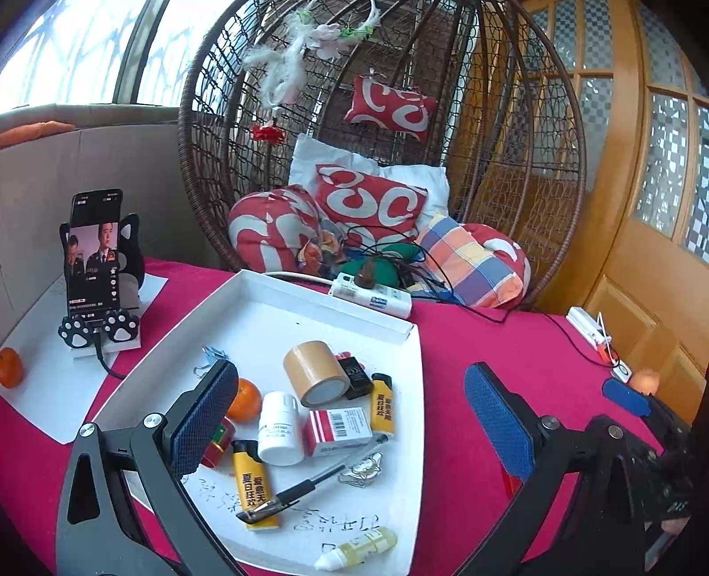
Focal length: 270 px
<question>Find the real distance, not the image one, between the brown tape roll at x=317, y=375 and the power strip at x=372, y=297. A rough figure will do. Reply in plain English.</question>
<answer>About 0.20 m, straight-line.</answer>
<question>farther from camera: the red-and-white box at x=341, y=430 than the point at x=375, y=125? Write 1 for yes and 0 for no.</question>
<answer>0</answer>
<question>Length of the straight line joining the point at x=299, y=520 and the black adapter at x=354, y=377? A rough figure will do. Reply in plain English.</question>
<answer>It comes to 0.16 m.</answer>
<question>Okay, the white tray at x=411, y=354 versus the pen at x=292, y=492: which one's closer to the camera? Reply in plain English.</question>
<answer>The pen is closer.</answer>
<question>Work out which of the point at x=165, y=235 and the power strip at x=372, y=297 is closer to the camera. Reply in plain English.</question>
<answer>The power strip at x=372, y=297 is in front.</answer>
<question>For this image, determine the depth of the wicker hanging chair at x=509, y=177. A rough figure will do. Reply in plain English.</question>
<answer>The camera is 0.76 m from the wicker hanging chair at x=509, y=177.</answer>
